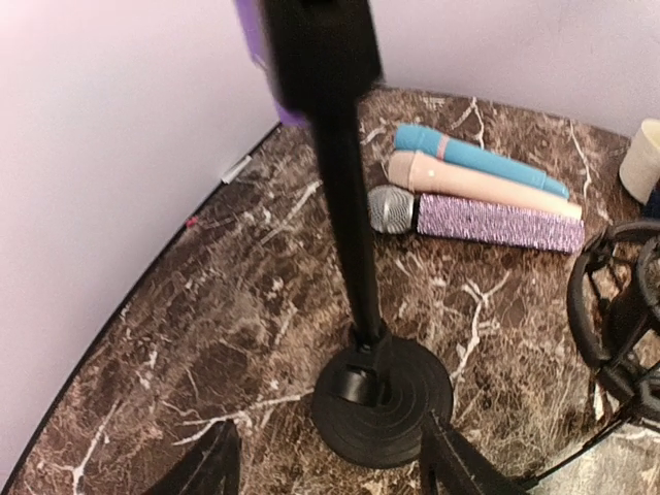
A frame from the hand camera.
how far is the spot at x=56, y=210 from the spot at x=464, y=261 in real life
44.2 centimeters
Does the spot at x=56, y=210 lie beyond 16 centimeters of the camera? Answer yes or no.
Yes
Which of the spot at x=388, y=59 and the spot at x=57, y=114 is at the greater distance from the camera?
The spot at x=388, y=59
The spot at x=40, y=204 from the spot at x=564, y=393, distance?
53.8 centimeters
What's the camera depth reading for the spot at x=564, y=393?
23.6 centimeters
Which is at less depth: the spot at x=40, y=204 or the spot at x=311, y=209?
The spot at x=40, y=204
